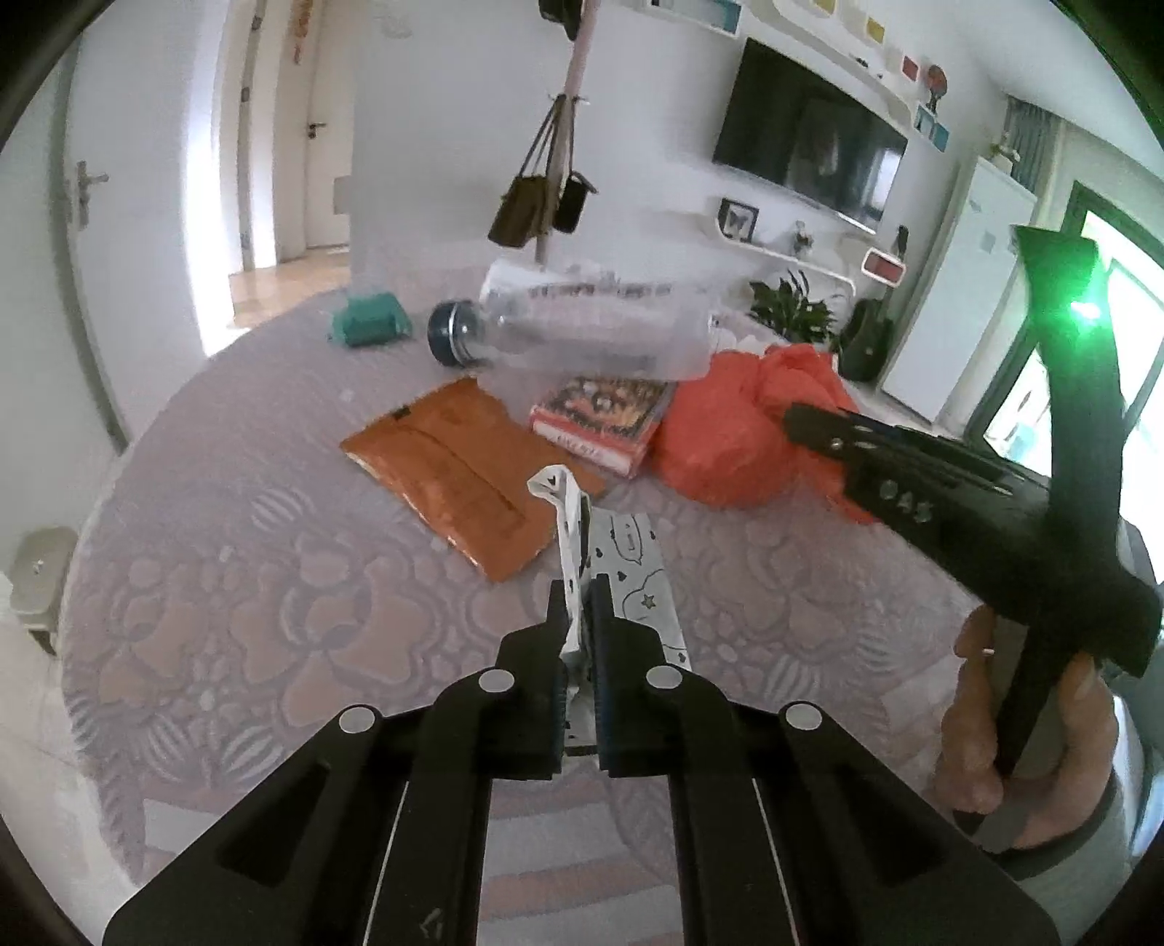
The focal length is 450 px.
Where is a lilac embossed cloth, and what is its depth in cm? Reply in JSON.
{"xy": [217, 617], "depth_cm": 12.6}
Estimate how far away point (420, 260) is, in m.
1.444
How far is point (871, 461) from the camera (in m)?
0.108
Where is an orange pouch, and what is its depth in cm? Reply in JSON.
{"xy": [452, 473], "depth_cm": 19.2}
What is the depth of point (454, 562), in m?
0.169
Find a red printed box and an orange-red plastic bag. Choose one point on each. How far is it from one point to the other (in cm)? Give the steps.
Red printed box: at (604, 416), depth: about 21.9 cm
Orange-red plastic bag: at (726, 435), depth: about 20.2 cm
Gap in the image plane: about 5.7 cm
Depth gap = 21.9 - 20.2 = 1.7 cm
Straight-line distance = sqrt(gap in the image plane^2 + depth gap^2) = sqrt(5.7^2 + 1.7^2) = 5.9 cm
